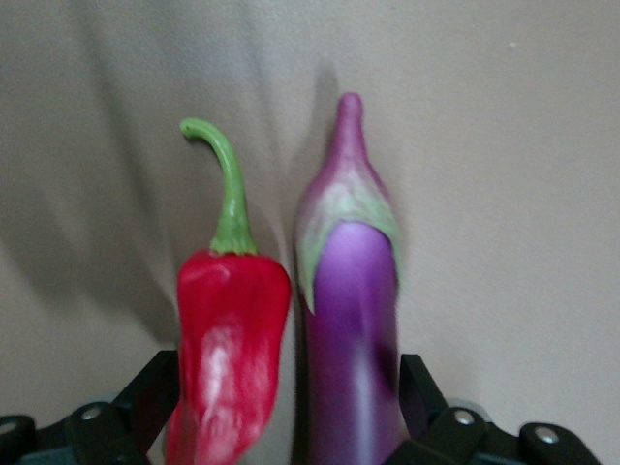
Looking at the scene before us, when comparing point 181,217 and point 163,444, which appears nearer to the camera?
point 181,217

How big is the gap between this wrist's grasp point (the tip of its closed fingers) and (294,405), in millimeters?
21

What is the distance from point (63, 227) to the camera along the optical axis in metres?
0.14

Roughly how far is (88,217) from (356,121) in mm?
107

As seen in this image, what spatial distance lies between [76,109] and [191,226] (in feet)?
0.18

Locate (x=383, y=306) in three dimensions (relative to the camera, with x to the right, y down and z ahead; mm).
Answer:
(26, 26, 139)

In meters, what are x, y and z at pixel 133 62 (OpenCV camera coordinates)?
(-0.062, -0.060, 0.129)

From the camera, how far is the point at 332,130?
0.471 feet

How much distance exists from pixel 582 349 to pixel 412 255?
0.11 meters

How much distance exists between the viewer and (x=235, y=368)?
0.422ft

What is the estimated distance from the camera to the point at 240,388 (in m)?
0.13

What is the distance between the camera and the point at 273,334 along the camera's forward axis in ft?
0.44

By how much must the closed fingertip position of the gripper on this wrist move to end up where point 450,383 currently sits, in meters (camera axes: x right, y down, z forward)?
(0.079, 0.010, 0.021)

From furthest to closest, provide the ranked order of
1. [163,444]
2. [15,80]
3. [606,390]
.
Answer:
[606,390], [163,444], [15,80]

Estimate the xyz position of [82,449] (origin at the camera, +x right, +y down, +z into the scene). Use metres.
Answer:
(-0.053, 0.049, 0.086)

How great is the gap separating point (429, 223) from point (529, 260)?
5.3 cm

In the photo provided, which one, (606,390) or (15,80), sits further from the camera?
(606,390)

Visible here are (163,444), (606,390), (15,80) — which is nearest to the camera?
(15,80)

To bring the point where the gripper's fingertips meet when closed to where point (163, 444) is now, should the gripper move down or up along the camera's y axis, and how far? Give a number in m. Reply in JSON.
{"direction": "down", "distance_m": 0.032}

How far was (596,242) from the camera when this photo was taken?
172 mm

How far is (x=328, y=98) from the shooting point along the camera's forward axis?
14.0 centimetres

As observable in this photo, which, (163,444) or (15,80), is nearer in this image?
(15,80)

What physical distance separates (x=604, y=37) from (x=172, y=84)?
0.545ft

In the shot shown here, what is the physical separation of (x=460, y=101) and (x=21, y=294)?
18.9 cm

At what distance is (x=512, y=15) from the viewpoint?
0.14m

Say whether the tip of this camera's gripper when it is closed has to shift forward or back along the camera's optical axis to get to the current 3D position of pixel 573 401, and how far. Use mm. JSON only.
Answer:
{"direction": "forward", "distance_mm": 34}

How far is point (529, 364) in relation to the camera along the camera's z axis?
18.8cm
